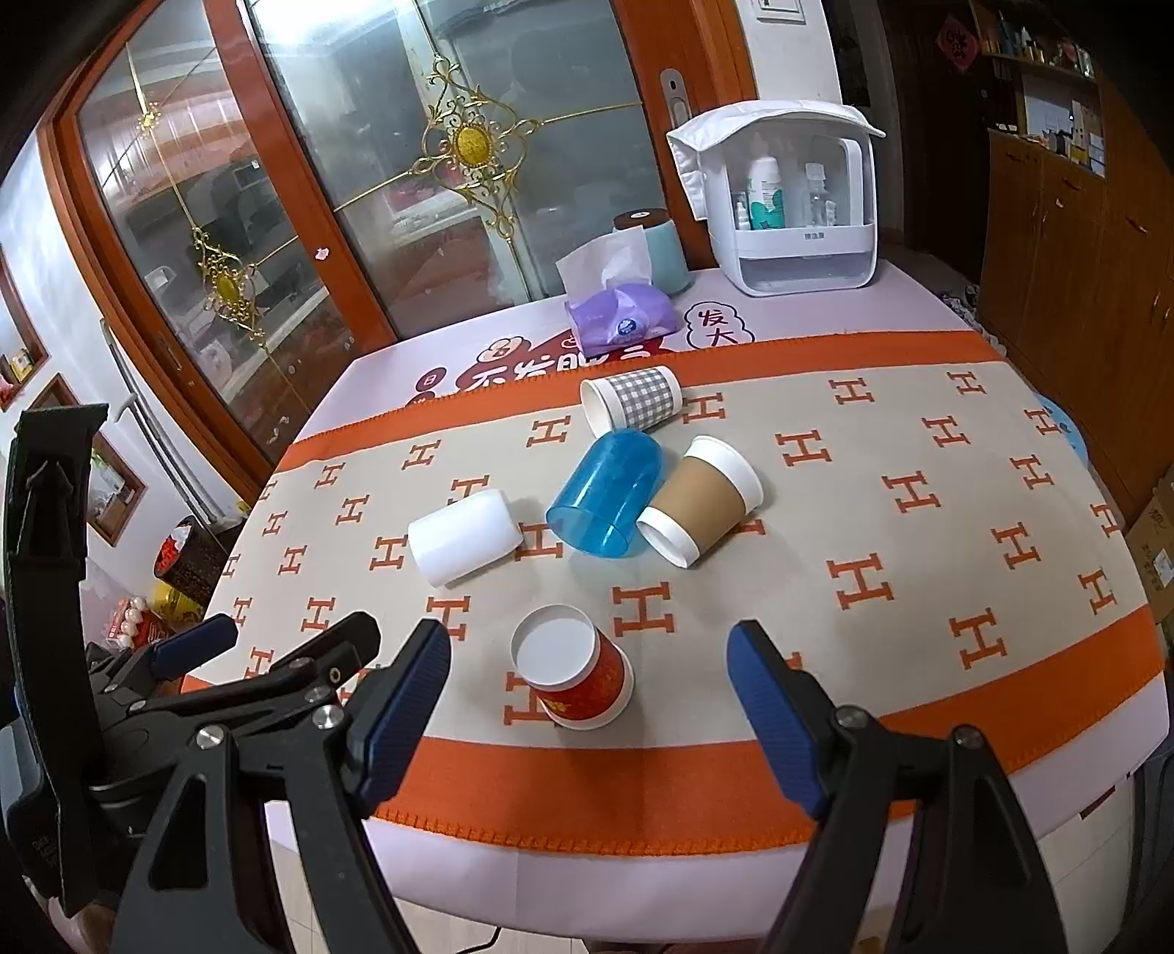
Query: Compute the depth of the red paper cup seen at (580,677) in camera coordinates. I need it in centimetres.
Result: Close to 24.3 centimetres.
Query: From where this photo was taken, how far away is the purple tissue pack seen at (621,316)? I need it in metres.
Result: Maybe 0.556 metres.
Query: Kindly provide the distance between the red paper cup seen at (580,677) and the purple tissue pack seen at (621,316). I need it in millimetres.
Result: roughly 470 millimetres
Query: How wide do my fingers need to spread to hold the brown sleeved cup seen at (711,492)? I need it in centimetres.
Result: The brown sleeved cup seen at (711,492): about 6.0 centimetres.
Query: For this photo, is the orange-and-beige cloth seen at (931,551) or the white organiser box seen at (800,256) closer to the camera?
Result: The orange-and-beige cloth, by the look of it.
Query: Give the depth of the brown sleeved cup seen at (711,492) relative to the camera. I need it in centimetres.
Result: It's 32.1 centimetres away.
